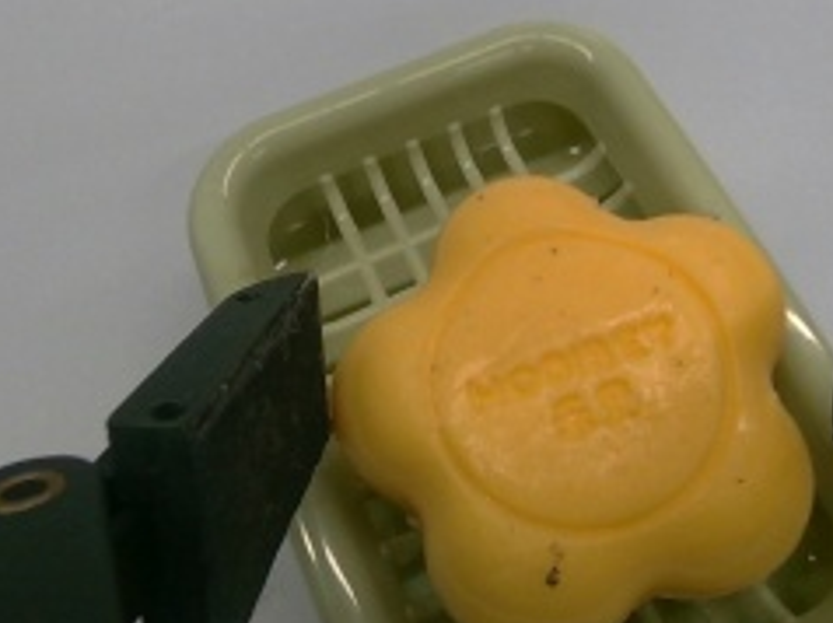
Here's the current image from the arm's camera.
**Question:** Out of the flower-shaped soap and the soap dish, which one is the farther away?
**Answer:** The soap dish is farther.

**Question:** Please check if the flower-shaped soap's width goes beyond 0.1 meters. Yes or no?
**Answer:** no

